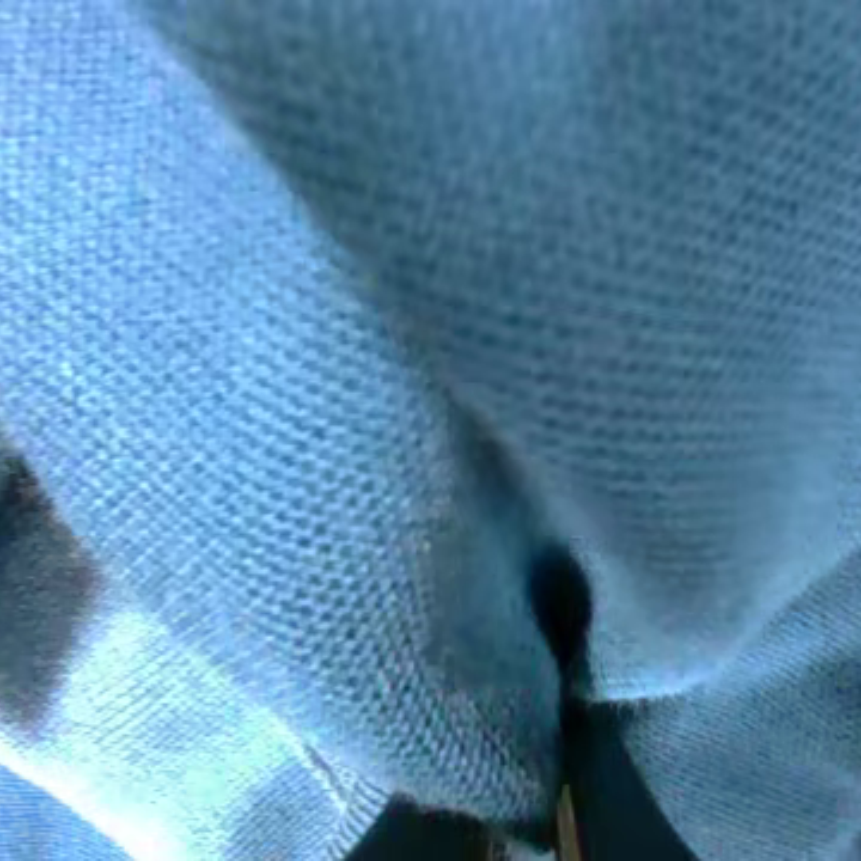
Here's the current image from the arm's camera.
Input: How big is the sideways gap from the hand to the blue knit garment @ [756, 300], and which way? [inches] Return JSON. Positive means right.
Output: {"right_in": 0.8}
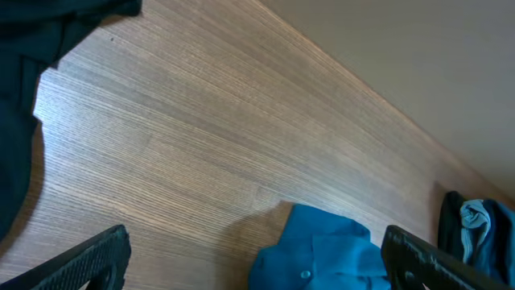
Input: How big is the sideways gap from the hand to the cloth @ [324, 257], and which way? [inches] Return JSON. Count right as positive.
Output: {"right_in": 3.3}
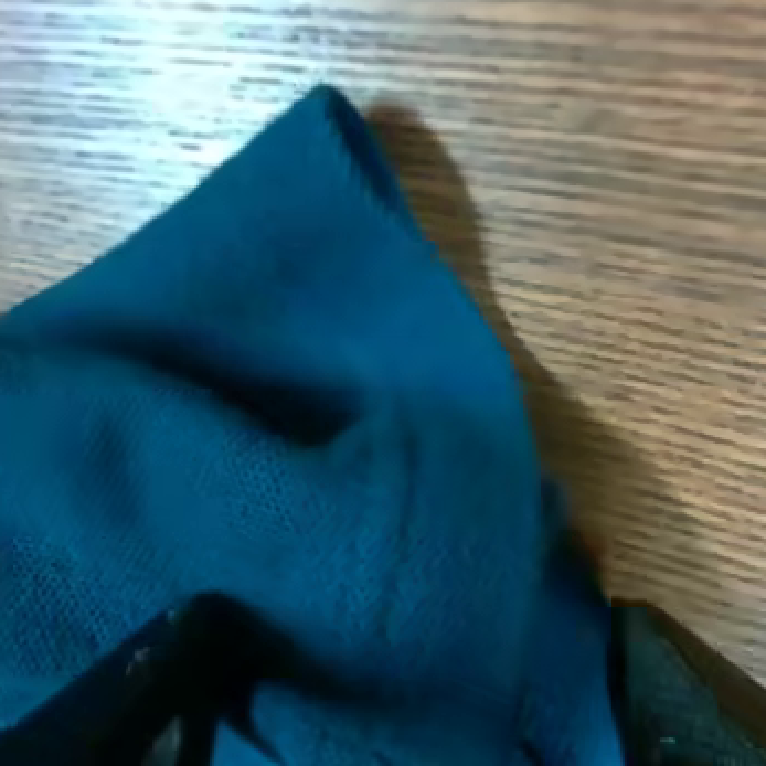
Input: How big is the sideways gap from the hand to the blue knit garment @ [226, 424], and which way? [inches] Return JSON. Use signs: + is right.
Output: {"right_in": -1.1}
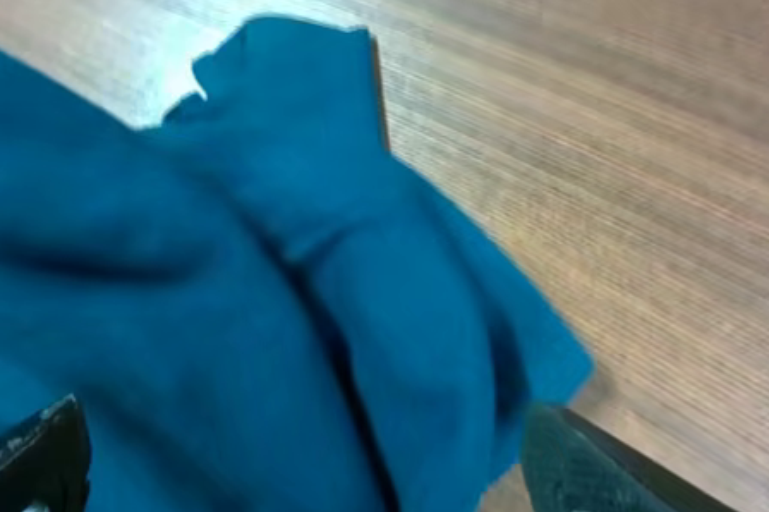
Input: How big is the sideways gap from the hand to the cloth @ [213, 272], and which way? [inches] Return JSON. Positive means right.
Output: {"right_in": -1.7}
